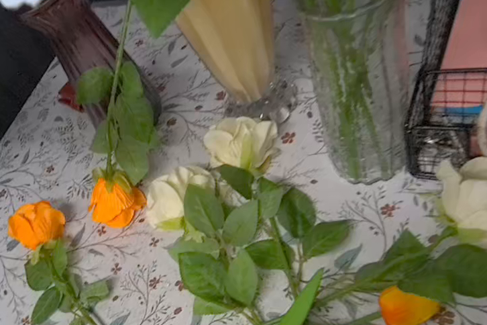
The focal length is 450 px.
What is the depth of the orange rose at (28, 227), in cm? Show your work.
Actual span: about 6.6 cm
Endpoints: (11, 236), (60, 212)
Span in pixels = sqrt((60 - 11)^2 + (236 - 212)^2) = 55 px
Depth = focal length * actual span / span in pixels = 450 * 6.6 / 55 = 54.0 cm
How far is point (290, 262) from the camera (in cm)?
44.8
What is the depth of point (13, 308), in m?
0.58
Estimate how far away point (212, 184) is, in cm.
52.1
